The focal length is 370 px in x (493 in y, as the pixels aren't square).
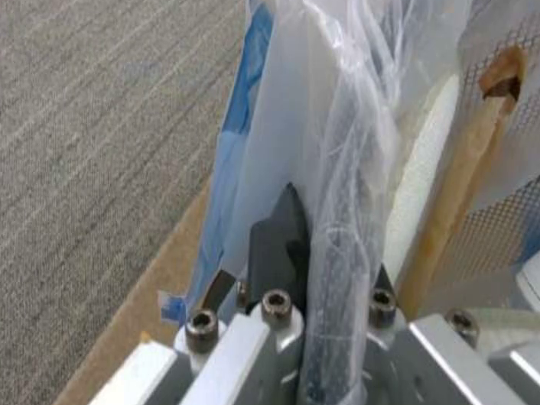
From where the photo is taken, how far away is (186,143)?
0.648 meters

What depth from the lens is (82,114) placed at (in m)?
0.630

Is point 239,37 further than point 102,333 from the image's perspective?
Yes

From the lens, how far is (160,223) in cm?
56.3

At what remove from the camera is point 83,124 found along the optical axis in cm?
62.0

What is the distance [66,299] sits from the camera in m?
0.481

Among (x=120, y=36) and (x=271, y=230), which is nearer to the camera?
(x=271, y=230)

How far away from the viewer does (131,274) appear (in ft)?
1.691

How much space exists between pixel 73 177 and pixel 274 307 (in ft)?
1.836

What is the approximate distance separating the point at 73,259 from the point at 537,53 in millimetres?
530

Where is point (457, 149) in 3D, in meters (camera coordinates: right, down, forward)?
(0.084, -0.018, 0.166)

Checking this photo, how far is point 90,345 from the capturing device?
18.12 inches

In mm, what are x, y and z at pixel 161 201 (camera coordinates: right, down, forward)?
(-169, -1, 581)

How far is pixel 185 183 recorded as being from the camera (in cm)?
60.7

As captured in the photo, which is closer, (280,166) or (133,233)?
(280,166)

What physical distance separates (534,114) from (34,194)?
596 mm

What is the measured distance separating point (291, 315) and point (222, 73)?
696 millimetres

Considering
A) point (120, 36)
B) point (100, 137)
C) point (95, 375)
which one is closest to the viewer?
point (95, 375)

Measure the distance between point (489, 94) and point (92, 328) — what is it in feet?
1.550

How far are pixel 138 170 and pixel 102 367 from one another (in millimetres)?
244

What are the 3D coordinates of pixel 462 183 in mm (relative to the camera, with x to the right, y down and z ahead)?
(86, -6, 166)

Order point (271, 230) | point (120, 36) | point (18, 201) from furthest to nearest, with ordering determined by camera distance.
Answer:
1. point (120, 36)
2. point (18, 201)
3. point (271, 230)

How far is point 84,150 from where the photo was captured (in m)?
0.597
